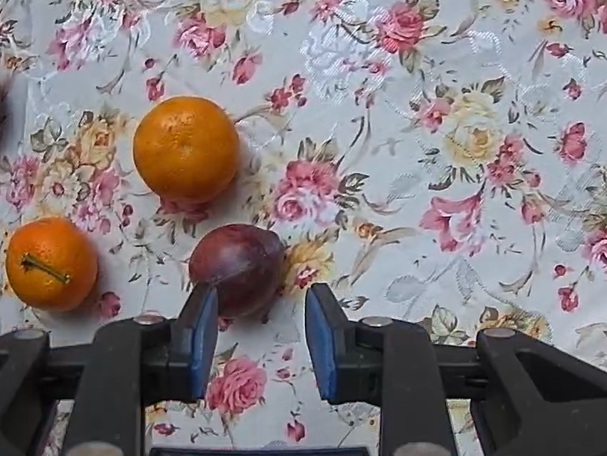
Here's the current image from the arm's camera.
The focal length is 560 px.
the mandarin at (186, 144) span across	4.0 centimeters
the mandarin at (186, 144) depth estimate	20.4 centimeters
